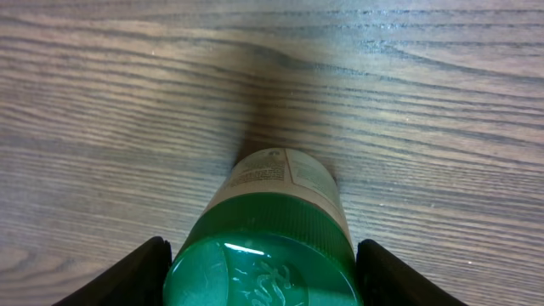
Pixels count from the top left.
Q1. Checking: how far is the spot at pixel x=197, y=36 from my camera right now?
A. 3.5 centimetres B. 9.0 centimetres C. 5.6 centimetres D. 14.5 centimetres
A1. D.

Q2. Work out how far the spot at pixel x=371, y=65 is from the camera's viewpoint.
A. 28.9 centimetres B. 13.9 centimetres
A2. B.

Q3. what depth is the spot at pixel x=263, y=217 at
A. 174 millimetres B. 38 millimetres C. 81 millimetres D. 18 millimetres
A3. C.

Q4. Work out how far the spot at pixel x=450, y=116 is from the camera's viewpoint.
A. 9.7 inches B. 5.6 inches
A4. B.

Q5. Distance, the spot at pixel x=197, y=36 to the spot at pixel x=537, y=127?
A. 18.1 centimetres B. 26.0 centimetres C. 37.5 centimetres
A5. A.

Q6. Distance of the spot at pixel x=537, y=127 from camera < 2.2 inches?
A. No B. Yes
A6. A.

